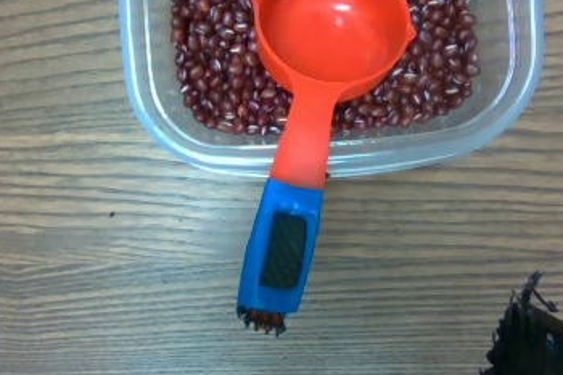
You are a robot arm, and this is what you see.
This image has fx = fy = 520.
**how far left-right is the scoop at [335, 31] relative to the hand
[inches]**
Seen from the wrist camera, the scoop at [335, 31] is offset from the fingertips by 1.5 in to the right.

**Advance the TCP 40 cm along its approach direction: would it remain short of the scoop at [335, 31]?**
No

